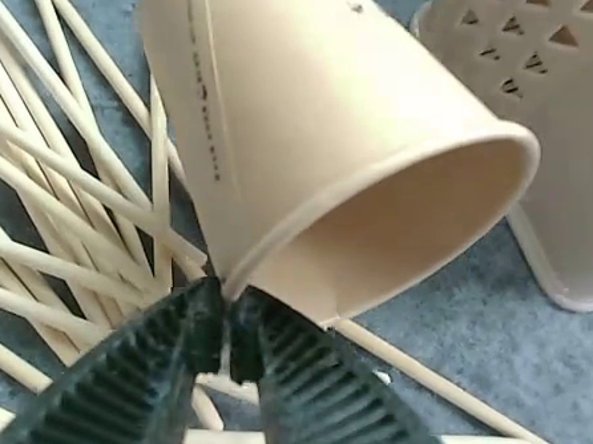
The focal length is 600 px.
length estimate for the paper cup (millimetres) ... 100
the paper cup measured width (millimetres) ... 58
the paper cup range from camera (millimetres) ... 98
